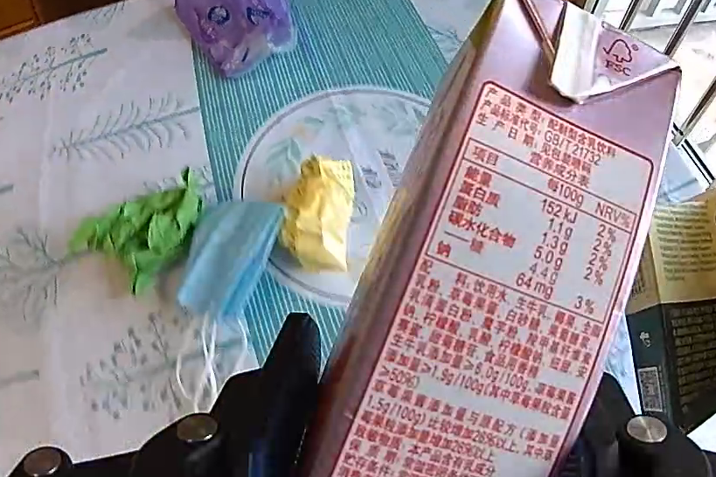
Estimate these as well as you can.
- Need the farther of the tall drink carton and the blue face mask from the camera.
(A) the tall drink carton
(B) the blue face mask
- B
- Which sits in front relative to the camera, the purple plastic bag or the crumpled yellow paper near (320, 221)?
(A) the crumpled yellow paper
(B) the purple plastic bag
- A
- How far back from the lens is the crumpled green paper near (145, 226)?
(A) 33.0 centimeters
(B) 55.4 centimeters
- A
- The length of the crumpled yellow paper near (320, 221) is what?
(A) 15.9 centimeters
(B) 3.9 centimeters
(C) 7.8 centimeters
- C
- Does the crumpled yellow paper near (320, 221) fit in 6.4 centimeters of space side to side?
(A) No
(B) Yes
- B
